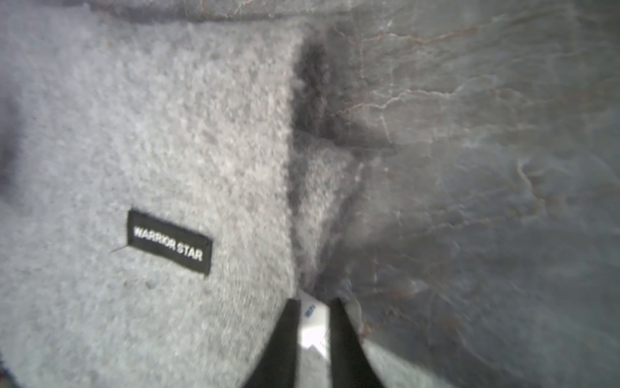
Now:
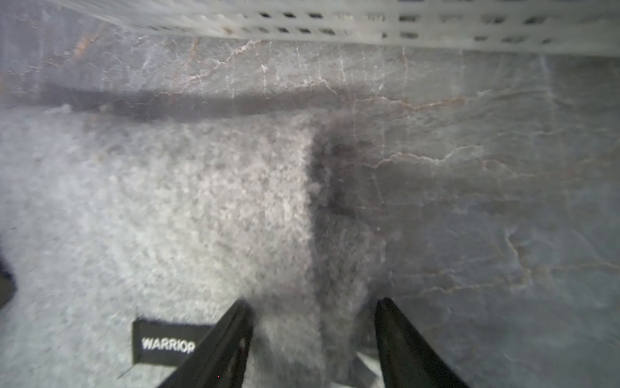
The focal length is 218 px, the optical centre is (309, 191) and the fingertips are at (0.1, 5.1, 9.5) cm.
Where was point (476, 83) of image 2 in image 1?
[491, 9]
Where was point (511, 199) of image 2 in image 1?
[526, 128]
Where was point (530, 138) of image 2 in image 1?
[548, 61]
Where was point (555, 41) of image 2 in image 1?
out of view
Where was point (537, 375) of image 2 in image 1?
[547, 305]
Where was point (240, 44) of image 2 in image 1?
out of view
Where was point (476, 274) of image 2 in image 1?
[487, 207]
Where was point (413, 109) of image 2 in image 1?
[422, 43]
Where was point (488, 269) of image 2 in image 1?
[499, 202]
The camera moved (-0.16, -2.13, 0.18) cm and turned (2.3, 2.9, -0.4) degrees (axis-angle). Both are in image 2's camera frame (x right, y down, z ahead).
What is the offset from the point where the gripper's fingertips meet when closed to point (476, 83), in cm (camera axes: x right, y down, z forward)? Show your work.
In image 1: (491, 9)
Lens distortion: small
With the camera's turn undone = (491, 9) rotated by (-2.3, -2.9, 0.4) degrees = (469, 31)
Shift in y = 31 - 83 = -52 px
Pixels from centre = 31 - 191 = -160 px
Depth = (focal length · move down - pixels from centre · move ahead) / shift = (218 · (-2.13) - (-160) · 0.18) / (-52) = (-464.34 - (-28.8)) / (-52) = -435.54 / (-52) = 8.4 cm
Right of the camera ≈ 6.5 cm
Down from the camera ≈ -3.8 cm
Offset = (right, down, depth) - fingertips = (6.5, -3.8, 8.4) - (0.1, 5.1, 9.5) = (6.4, -8.9, -1.1) cm
If I closed now, would that point be between the fingertips? no
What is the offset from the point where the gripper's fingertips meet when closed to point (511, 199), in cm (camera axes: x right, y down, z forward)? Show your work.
In image 1: (526, 128)
Lens distortion: small, but non-square pixels can throw off triangulation
Depth by eye ≈ 8.5 cm
Right of the camera = (x - centre x) · depth / focal length = (511 - 309) · 8.5 / 218 = 7.9 cm
Down from the camera = (y - centre y) · depth / focal length = (199 - 191) · 8.5 / 218 = 0.3 cm
Offset = (right, down, depth) - fingertips = (7.9, 0.3, 8.5) - (0.1, 5.1, 9.5) = (7.8, -4.8, -1.0) cm
If I closed now, would that point be between the fingertips? no
